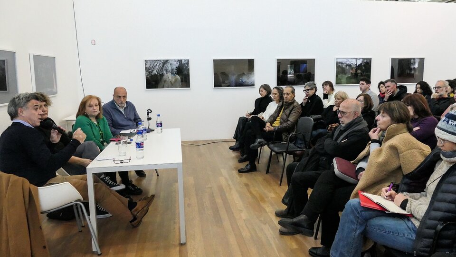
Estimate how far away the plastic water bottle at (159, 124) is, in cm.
457.0
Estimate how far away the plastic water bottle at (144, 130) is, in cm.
441.8
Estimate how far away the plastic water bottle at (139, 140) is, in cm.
313.3
